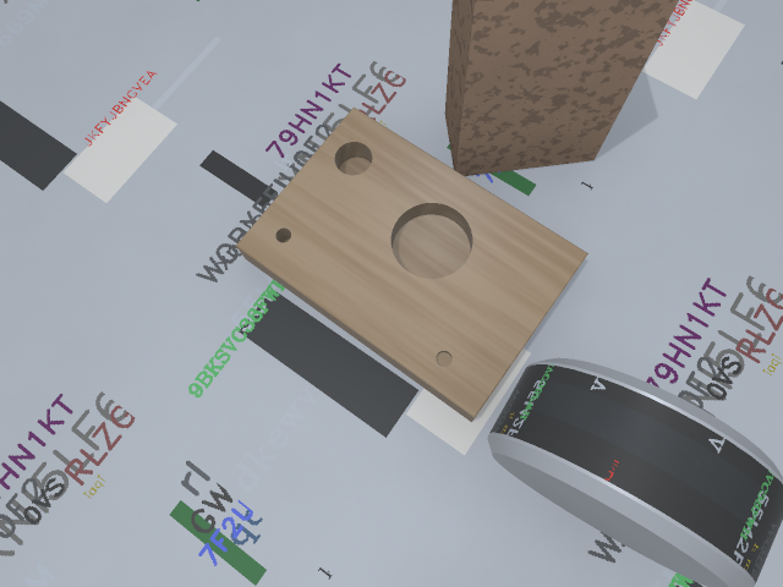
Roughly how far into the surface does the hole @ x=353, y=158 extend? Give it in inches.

0.5

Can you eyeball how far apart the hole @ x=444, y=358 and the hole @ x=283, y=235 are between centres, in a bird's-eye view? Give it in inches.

3.3

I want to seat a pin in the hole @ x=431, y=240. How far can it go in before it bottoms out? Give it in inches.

0.5

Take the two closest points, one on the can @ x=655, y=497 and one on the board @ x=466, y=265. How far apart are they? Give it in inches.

0.4

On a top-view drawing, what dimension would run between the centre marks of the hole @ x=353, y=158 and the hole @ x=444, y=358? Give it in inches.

3.7

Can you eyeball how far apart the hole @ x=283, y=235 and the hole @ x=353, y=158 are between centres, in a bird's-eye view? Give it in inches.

1.8

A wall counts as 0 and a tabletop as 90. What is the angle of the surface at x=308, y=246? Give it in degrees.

90

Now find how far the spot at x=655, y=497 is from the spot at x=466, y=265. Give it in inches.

4.6

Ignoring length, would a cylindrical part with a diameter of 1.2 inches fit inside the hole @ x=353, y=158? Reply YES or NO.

NO

